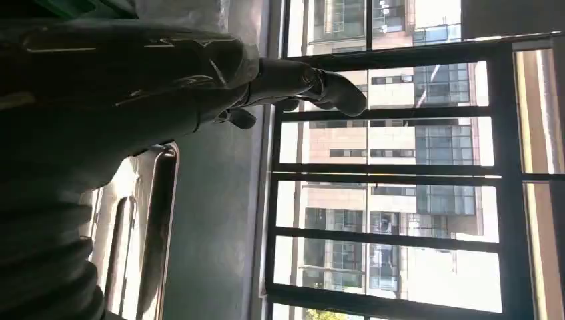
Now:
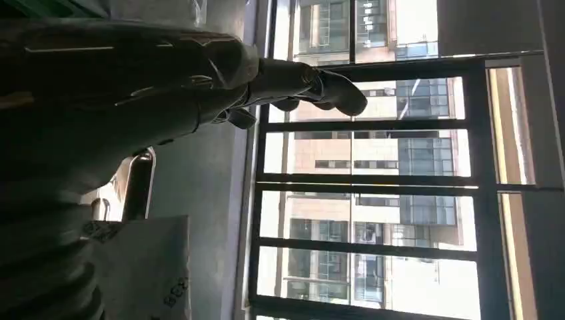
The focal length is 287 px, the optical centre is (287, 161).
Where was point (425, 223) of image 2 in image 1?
[442, 213]
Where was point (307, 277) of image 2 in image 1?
[322, 266]
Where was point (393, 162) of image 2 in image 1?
[410, 150]
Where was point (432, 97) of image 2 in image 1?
[452, 82]
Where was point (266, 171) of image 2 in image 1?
[281, 160]
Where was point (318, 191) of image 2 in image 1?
[333, 180]
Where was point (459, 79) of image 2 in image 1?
[482, 63]
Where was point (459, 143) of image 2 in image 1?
[480, 131]
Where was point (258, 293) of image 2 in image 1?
[274, 281]
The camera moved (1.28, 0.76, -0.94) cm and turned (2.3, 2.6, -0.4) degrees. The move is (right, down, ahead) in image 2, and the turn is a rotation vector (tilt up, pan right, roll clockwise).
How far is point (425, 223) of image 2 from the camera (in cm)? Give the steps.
In image 1: (442, 213)
Lens distortion: small
With the camera's turn undone = (442, 213) rotated by (-2.3, -2.6, 0.4) degrees = (426, 225)
Shift in y = 225 − 223 = 2 px, too small to triangulate
Estimated depth ≈ 179.6 cm
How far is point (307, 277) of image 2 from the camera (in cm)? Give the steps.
In image 1: (322, 266)
Lens distortion: small
With the camera's turn undone = (322, 266) rotated by (-2.3, -2.6, 0.4) degrees = (309, 279)
Shift in x = 309 − 307 = 2 px, too small to triangulate
Estimated depth ≈ 193.9 cm
